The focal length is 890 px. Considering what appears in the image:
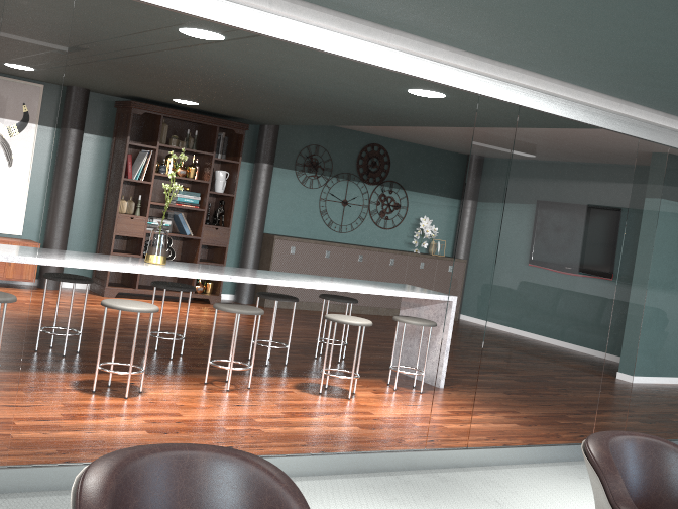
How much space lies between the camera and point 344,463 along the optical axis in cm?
418

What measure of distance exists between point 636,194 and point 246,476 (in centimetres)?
413

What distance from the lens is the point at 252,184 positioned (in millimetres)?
10195

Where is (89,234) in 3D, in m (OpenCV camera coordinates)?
(-2.60, -0.21, 9.37)

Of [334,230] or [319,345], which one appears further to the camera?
[334,230]

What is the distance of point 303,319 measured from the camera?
31.5 ft

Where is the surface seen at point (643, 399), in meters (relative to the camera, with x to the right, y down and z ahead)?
(1.84, 0.88, 5.42)

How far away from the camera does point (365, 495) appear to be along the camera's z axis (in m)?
3.92

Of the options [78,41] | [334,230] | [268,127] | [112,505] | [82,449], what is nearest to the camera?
[112,505]

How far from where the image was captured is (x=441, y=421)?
4.53 meters

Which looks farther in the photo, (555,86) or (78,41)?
(78,41)

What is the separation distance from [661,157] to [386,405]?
231cm

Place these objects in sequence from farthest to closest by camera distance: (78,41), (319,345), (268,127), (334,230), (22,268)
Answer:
1. (334,230)
2. (268,127)
3. (319,345)
4. (78,41)
5. (22,268)

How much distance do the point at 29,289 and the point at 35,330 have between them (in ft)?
11.6

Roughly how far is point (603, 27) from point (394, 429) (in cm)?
274

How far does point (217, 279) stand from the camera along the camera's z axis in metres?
5.61

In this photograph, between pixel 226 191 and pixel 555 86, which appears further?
pixel 226 191

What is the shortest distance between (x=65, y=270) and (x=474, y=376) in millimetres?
5853

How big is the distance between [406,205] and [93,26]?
6971 millimetres

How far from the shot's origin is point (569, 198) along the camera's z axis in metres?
4.85

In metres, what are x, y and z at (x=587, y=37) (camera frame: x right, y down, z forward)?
(0.99, -0.86, 3.52)

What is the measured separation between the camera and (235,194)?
31.8 ft

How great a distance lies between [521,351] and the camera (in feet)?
15.7
